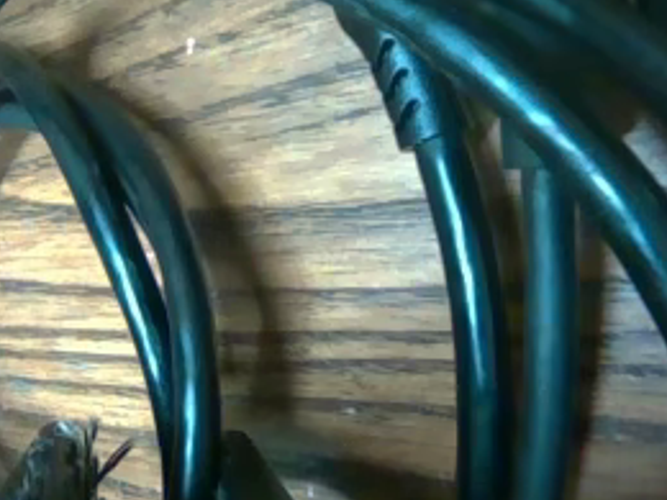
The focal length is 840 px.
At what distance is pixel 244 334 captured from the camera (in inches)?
4.20

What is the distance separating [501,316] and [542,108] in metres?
0.02

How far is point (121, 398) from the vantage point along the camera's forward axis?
0.396 ft

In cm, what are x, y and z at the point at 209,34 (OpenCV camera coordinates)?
(-1.5, -2.6, 9.9)

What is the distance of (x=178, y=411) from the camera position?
0.289 feet

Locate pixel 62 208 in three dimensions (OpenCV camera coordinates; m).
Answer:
(-0.040, -0.006, 0.119)

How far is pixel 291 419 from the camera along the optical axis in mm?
106

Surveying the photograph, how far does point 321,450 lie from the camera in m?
0.10

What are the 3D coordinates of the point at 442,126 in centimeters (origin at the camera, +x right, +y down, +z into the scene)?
(1.0, -1.1, 8.0)

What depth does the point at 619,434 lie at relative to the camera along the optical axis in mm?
87

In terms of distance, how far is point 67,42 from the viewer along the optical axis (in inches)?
4.37

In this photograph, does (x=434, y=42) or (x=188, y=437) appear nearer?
(x=434, y=42)

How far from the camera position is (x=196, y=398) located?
8.8cm

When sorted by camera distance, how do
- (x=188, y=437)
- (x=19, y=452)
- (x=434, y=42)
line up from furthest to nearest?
(x=19, y=452) → (x=188, y=437) → (x=434, y=42)

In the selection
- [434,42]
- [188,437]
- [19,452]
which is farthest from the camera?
[19,452]

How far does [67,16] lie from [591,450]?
3.25 inches

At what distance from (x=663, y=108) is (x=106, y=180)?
5.7 cm

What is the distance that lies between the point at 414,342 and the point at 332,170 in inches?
0.81

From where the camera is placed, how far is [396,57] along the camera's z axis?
0.08 m

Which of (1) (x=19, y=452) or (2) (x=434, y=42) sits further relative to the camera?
(1) (x=19, y=452)

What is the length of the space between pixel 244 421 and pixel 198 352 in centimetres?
2.4

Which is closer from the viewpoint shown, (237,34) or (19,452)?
(237,34)

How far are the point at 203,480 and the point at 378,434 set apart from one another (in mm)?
22
